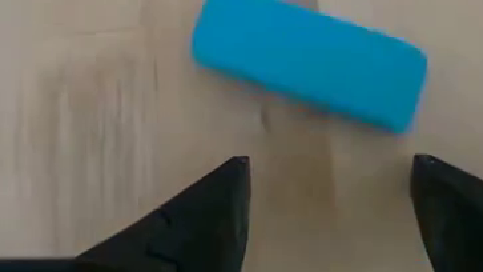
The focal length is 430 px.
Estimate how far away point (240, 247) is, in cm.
9.2
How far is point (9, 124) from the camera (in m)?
0.119
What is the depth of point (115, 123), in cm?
11.7
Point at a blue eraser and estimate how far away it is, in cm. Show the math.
Pixel: (318, 58)
Endpoints: (199, 20), (419, 92)
Size in the image = sqrt((419 - 199)**2 + (92 - 20)**2) = 231 px
True size ~ 5.7 cm
Depth = focal length * true size / size in the image = 430 * 5.7 / 231 = 10.6 cm
